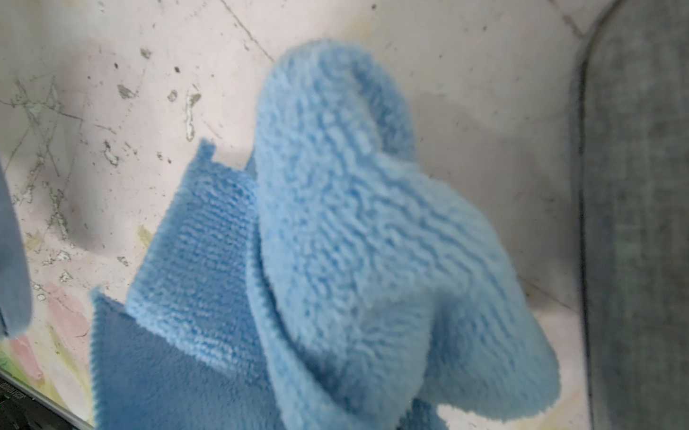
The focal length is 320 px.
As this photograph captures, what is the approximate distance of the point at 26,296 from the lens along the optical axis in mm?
162

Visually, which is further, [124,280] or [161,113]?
[124,280]

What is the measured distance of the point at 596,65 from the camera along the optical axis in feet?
0.225

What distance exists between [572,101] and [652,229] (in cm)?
4.1

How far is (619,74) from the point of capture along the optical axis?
6.5 cm

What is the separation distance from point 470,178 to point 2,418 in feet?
1.817

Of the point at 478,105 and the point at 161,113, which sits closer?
the point at 478,105

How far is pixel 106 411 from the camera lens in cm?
7.8

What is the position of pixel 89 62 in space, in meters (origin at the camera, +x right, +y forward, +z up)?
(-0.128, 0.159, 0.071)

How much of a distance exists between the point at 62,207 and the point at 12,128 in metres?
0.055

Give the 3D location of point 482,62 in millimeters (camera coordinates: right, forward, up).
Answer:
(41, 97, 42)

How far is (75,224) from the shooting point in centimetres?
20.9

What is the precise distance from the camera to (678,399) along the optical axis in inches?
2.75

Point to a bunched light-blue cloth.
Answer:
(357, 241)

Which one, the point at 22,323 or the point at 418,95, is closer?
the point at 418,95

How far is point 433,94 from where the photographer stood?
104 millimetres

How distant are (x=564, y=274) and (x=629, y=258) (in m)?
0.038

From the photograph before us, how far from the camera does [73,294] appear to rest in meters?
0.240
